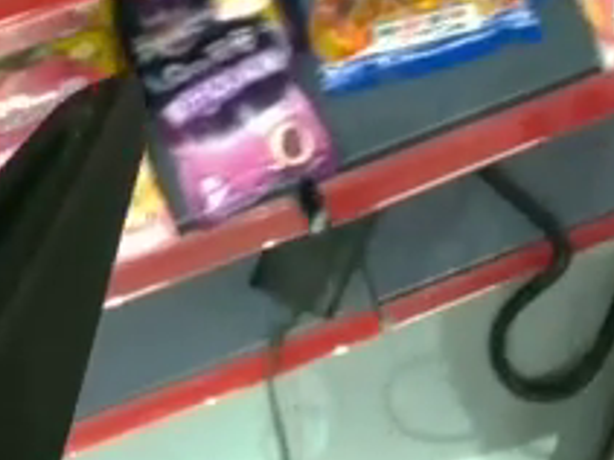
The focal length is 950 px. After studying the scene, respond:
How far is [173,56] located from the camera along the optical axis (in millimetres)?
705

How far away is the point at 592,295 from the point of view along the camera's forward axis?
1.110 meters

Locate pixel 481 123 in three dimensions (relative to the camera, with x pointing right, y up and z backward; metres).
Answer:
(0.127, 0.075, -0.676)

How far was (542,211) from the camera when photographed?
1036 mm

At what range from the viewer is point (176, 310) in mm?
1073

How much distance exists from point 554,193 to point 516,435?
0.943ft

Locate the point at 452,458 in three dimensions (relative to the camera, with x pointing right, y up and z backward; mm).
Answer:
(173, -266, -1116)

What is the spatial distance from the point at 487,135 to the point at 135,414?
57.7cm

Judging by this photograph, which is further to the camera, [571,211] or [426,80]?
[571,211]

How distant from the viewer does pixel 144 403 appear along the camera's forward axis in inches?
42.79

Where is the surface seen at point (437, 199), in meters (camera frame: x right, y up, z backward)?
(0.150, 0.032, -1.067)

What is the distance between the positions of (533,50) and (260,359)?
1.729 ft

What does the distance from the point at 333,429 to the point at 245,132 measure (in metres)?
0.546

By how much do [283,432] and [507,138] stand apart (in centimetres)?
56.2

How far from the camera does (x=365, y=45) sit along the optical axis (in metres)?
0.663

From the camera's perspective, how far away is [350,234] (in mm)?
1041

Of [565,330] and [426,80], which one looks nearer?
[426,80]

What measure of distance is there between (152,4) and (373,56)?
0.570 feet

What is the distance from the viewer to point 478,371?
1.118 m

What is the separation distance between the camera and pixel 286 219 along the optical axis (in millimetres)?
704
